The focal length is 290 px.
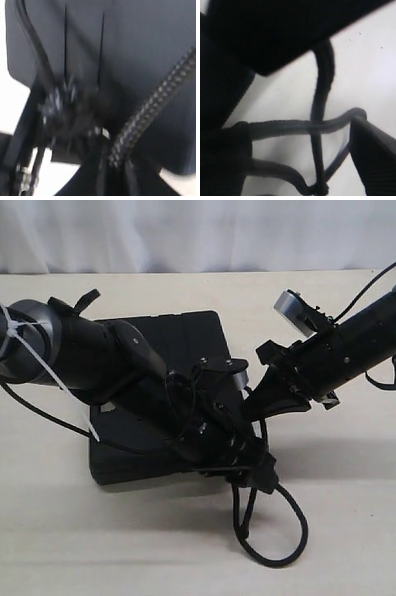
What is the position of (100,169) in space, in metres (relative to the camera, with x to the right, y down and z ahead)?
(0.001, 0.023, 0.092)

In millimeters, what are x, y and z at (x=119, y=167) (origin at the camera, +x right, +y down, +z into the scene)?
(7, 24, 99)

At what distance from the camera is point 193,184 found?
8.15 inches

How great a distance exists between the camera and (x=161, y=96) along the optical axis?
0.317 feet

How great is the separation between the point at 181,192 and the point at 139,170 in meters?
0.143

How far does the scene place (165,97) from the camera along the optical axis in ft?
0.317

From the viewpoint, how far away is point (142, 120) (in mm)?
98

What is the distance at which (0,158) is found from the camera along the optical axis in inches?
6.17

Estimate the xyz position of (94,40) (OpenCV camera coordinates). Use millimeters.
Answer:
(-2, -32, 160)

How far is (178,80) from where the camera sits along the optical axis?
0.096 metres

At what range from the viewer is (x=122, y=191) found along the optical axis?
97 millimetres

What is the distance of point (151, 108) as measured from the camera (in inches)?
3.81

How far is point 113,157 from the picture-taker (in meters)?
0.099
